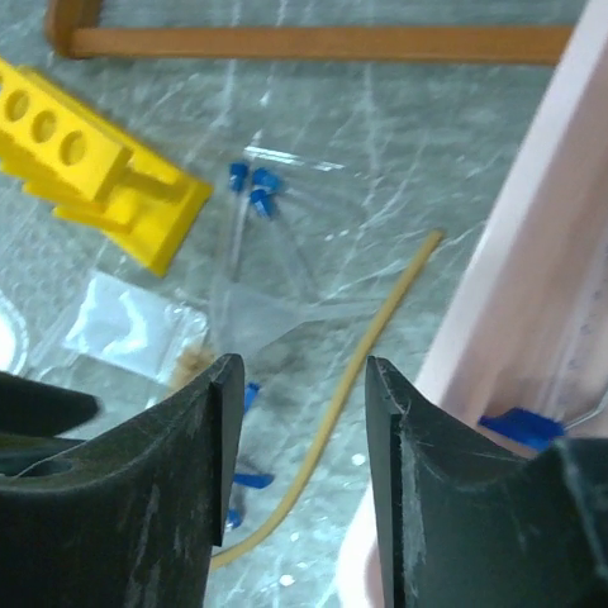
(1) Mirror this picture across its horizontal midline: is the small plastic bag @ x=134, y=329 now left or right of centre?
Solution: Left
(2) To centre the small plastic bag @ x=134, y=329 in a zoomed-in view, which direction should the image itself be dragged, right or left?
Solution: Right
